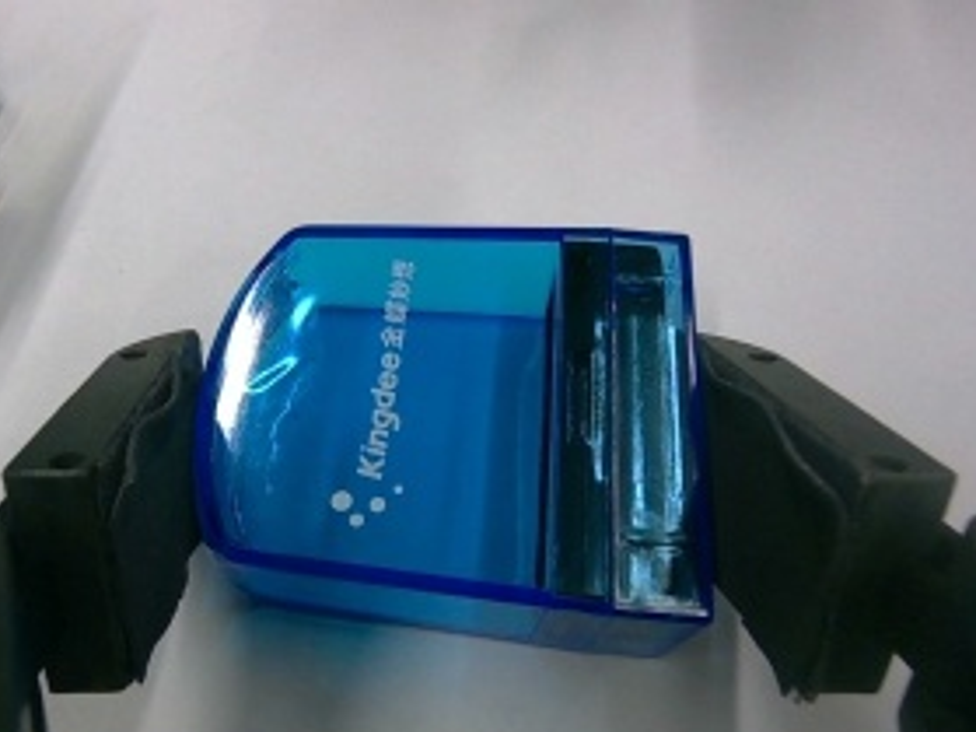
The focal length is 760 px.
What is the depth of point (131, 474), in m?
0.07
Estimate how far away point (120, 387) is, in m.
0.08
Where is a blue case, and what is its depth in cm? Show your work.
Location: (456, 436)
Edges: (201, 435), (701, 442)
Size in the image = √((701 − 201)² + (442 − 435)²) = 500 px
True size ≈ 5.3 cm
Distance from the camera = focal length × true size / size in the image = 760 × 5.3 / 500 = 8.1 cm
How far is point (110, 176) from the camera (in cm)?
13.4
